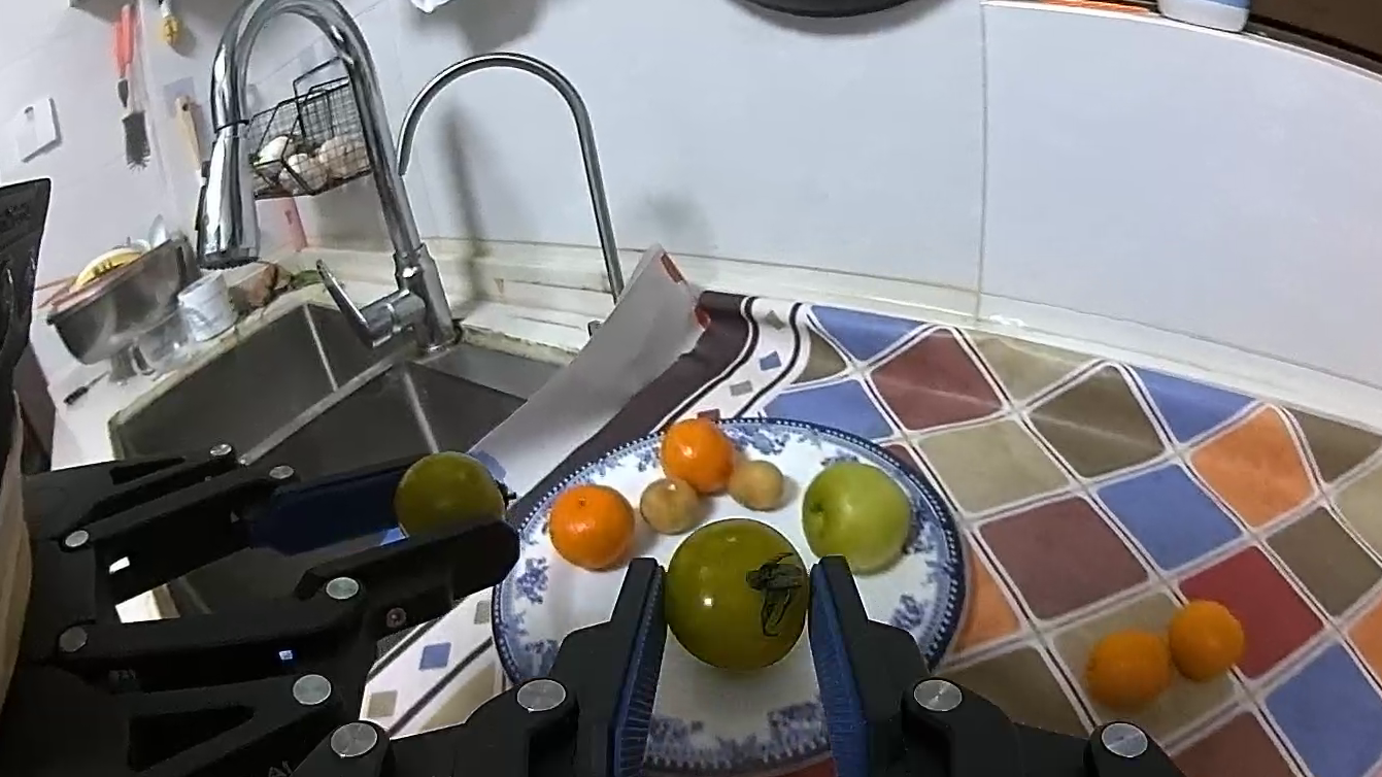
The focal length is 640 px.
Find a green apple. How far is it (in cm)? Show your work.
Pixel: (856, 511)
Edge pixels: (805, 493), (907, 537)
Size in pixels = sqrt((907 - 805)^2 + (537 - 493)^2) = 111 px
Actual size: about 4.9 cm
Depth = focal length * actual size / size in pixels = 640 * 4.9 / 111 = 28.3 cm
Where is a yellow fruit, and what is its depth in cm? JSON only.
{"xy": [1205, 637], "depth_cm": 19.3}
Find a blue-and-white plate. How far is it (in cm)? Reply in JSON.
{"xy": [718, 724], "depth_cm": 21.7}
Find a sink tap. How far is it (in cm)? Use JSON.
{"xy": [226, 223], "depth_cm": 28.7}
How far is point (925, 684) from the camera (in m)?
0.079
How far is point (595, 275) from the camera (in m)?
0.542
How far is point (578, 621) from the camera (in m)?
0.271
